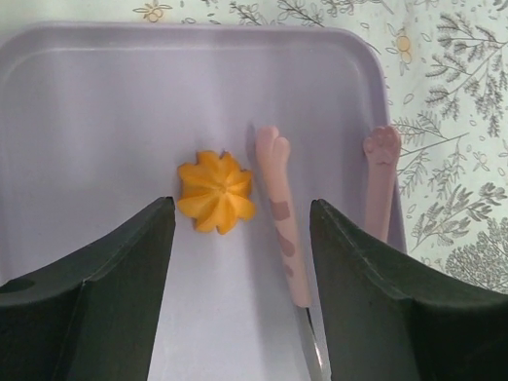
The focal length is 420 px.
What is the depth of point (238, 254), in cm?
22.6
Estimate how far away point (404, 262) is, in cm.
8.8
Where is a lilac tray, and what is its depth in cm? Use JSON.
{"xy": [105, 96], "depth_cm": 20.0}
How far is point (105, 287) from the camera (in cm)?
7.8
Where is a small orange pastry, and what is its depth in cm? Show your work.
Position in the image: (214, 202)
Opposite edges: (215, 228), (217, 155)
Apparent size = sqrt((217 - 215)**2 + (228 - 155)**2) = 73 px
Actual size ~ 3.7 cm
Depth = focal length * actual size / apparent size = 420 * 3.7 / 73 = 21.3 cm
